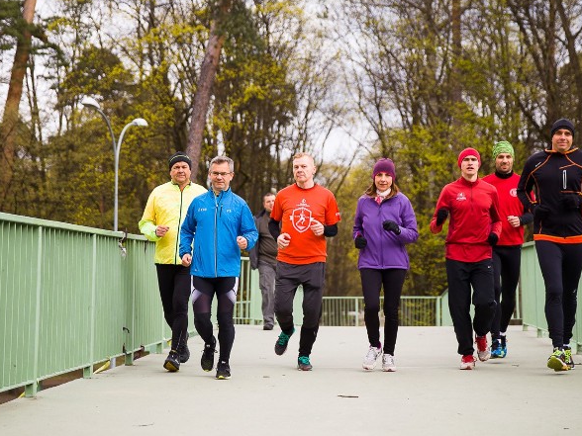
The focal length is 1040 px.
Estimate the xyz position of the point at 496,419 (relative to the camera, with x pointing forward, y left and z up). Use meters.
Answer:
(6.13, -1.21, -1.19)

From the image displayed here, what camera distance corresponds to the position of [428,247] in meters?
35.3

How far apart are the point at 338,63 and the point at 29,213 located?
1236 centimetres

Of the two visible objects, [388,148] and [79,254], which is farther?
[388,148]

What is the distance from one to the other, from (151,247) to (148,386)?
323 centimetres

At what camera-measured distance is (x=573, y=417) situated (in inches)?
244

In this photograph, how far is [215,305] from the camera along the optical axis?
596 inches

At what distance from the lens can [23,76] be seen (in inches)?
1337

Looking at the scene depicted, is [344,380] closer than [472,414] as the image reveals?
No

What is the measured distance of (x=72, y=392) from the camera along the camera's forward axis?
302 inches

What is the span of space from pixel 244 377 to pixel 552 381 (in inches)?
99.7

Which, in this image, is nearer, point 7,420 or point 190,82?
point 7,420

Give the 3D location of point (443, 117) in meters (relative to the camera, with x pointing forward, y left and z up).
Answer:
(34.44, -5.07, 3.35)

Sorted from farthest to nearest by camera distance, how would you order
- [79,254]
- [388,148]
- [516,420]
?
[388,148] > [79,254] > [516,420]

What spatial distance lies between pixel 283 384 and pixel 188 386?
0.74 meters

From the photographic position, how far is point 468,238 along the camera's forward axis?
372 inches

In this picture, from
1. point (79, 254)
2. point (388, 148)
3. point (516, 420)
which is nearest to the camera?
point (516, 420)

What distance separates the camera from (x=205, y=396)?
735cm

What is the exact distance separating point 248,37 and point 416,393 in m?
21.4

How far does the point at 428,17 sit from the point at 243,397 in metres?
26.8

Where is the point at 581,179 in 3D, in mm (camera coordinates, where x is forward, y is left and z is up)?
(8730, -2448, 325)

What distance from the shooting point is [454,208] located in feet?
31.2

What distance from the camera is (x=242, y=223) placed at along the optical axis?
29.0 feet
